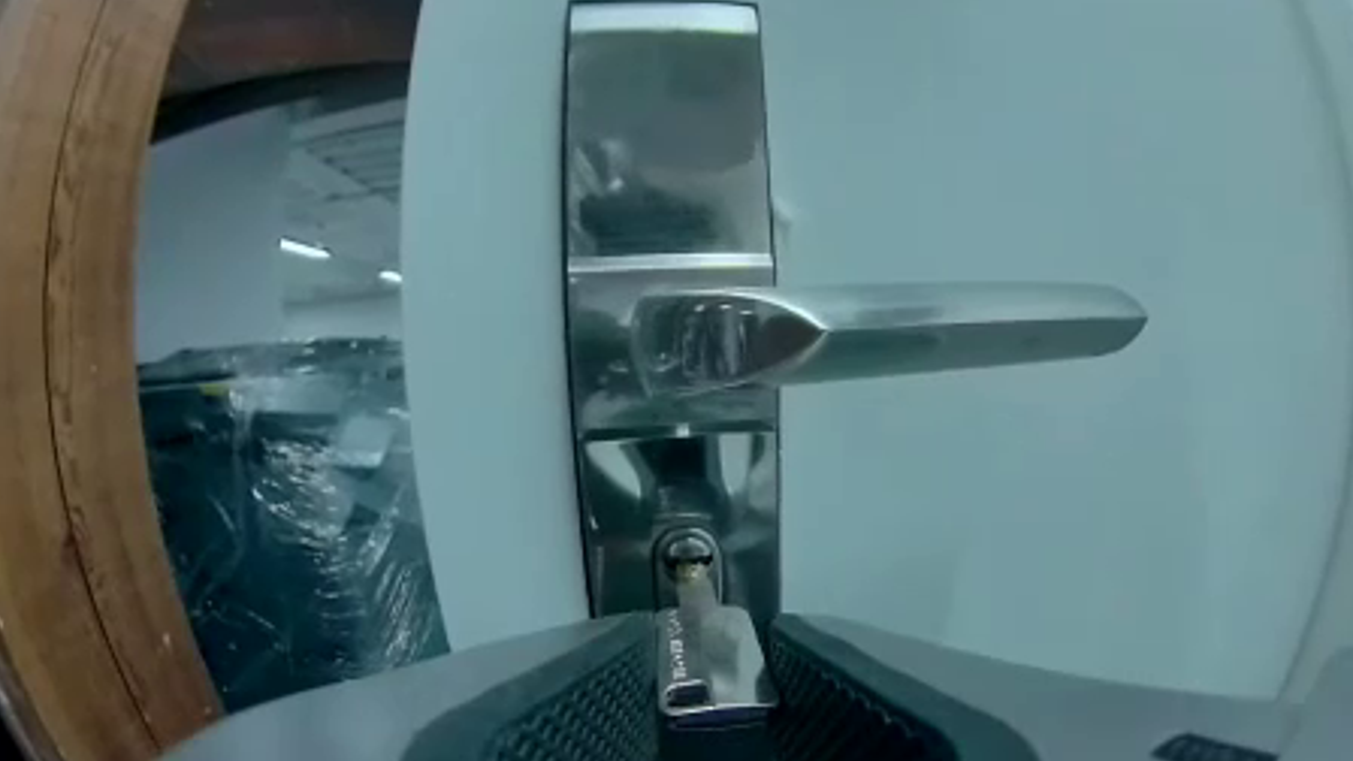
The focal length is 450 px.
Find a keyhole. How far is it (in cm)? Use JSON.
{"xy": [681, 554], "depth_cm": 14.1}
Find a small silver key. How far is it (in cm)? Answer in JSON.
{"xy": [702, 644], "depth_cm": 9.9}
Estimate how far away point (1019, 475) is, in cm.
16.7
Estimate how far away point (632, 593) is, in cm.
14.1
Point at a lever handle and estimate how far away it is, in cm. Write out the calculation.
Pixel: (943, 333)
Edges: (882, 284), (891, 377)
Size in pixels = sqrt((891 - 882)^2 + (377 - 284)^2) = 93 px
Real size: about 1.8 cm
Distance = focal length * real size / size in pixels = 450 * 1.8 / 93 = 8.7 cm
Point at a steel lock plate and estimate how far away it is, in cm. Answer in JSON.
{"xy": [668, 110], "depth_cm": 13.0}
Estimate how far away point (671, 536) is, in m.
0.141
